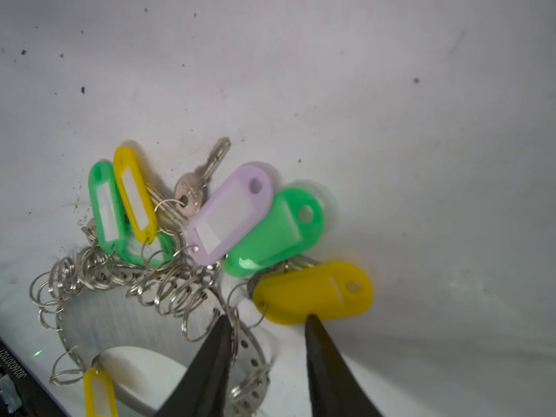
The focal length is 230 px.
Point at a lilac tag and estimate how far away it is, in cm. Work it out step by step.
Pixel: (229, 213)
Endpoints: (197, 246), (269, 174)
Span in pixels = √((269 - 197)² + (246 - 174)²) = 102 px
Physical span ≈ 4.4 cm
Distance = focal length · physical span / span in pixels = 230 · 4.4 / 102 = 9.9 cm
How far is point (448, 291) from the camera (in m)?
0.07
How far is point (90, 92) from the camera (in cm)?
12.3
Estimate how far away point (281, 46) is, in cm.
8.1
